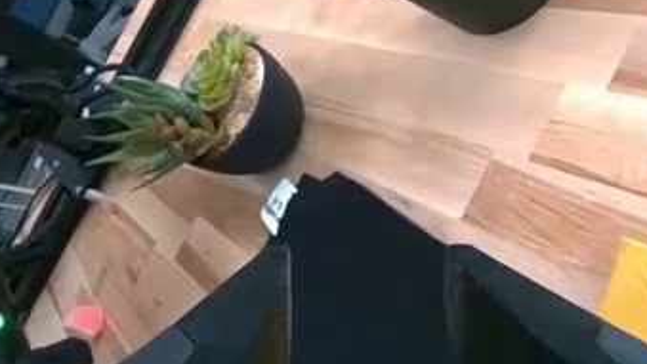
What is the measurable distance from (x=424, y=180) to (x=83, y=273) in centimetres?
42.5

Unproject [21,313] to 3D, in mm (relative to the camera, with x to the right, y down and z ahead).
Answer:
(-341, 149, 699)

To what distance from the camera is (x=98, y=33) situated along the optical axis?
3.313m

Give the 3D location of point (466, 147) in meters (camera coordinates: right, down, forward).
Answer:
(0.083, -0.020, 0.359)

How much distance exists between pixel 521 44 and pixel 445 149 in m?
0.075

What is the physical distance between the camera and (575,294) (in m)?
0.285

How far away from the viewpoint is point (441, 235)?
1.142ft

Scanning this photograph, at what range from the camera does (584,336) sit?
0.071 meters

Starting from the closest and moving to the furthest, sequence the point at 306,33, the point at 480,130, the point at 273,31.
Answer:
1. the point at 480,130
2. the point at 306,33
3. the point at 273,31

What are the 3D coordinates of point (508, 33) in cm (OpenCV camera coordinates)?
(11.1, -8.9, 37.0)

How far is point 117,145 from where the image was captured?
69.4cm

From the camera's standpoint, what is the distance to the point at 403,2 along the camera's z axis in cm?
44.9

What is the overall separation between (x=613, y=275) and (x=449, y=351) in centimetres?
8.6

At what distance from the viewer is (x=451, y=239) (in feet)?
1.126

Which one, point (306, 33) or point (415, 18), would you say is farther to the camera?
point (306, 33)

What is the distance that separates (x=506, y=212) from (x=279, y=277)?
256 millimetres

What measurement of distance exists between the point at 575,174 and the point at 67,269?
0.556 metres

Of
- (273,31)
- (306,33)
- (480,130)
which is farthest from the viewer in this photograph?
(273,31)

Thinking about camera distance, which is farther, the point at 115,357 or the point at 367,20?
the point at 115,357

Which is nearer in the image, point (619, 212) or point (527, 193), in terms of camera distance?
point (619, 212)

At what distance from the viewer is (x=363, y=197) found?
394 millimetres

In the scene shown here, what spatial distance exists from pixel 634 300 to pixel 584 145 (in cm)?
8.6

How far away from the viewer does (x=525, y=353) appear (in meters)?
0.074
